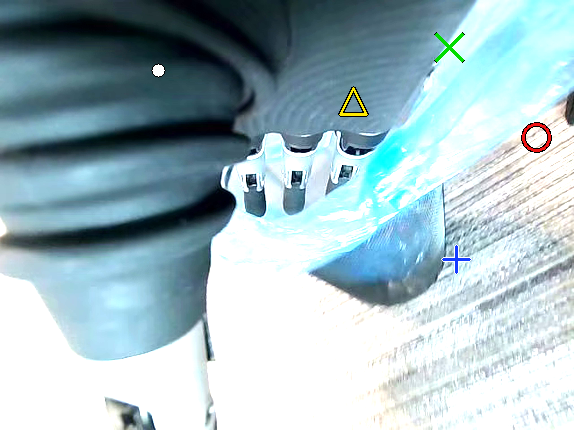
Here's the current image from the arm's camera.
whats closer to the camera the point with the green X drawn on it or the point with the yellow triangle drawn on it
the point with the yellow triangle drawn on it
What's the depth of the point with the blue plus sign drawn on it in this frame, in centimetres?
about 34.8 centimetres
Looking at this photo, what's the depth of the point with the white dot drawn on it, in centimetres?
about 4.9 centimetres
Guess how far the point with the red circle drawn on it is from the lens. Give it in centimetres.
about 35.1 centimetres
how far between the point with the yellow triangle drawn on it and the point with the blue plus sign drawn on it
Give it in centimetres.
about 35.7 centimetres
